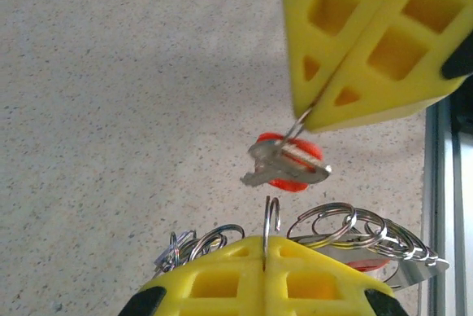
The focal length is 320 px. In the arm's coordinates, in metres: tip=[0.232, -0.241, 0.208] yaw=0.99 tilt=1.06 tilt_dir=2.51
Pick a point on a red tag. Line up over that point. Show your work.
Red tag: at (290, 185)
Going straight down, the gripper lands at: (244, 311)
Offset right in the picture ~ 0.009 m
Offset up in the picture ~ 0.023 m
Picture right, in the arm's axes = (cos(yaw), sin(yaw)) = (cos(0.99), sin(0.99)) = (0.549, 0.836)
Picture up, in the arm's axes = (-sin(yaw), cos(yaw)) = (-0.836, 0.549)
Move = offset right * picture right + offset up * picture up = 0.009 * (0.549, 0.836) + 0.023 * (-0.836, 0.549) = (-0.014, 0.020) m
Goal = tip + move = (0.232, -0.241) + (-0.014, 0.020) = (0.218, -0.221) m
Length of the move = sqrt((-0.014)**2 + 0.020**2) = 0.024 m
Lined up to begin with (within 0.02 m)? 0.024 >= 0.02, so no
